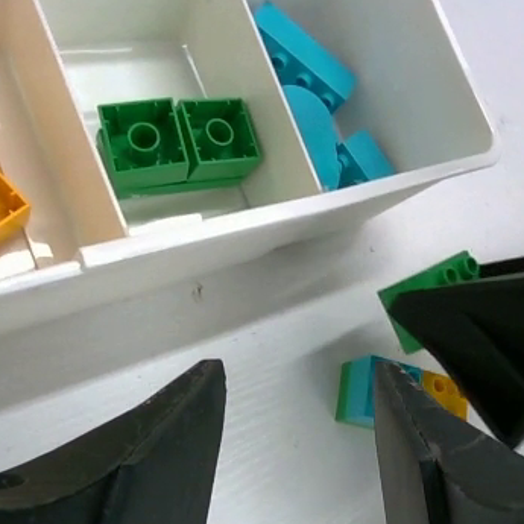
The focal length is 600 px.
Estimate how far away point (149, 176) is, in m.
0.253
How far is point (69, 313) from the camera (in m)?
0.252
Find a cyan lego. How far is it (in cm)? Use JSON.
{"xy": [304, 64], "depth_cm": 30.8}
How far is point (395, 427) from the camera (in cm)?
10.9
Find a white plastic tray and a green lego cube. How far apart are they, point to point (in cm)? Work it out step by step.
White plastic tray: pixel (11, 38), depth: about 25.4 cm
Green lego cube: pixel (216, 125), depth: about 27.0 cm
Offset in the image plane: about 9.2 cm
Depth offset = 27.0 - 25.4 = 1.6 cm
Distance = sqrt(offset in the image plane^2 + depth offset^2) = sqrt(9.2^2 + 1.6^2) = 9.3 cm
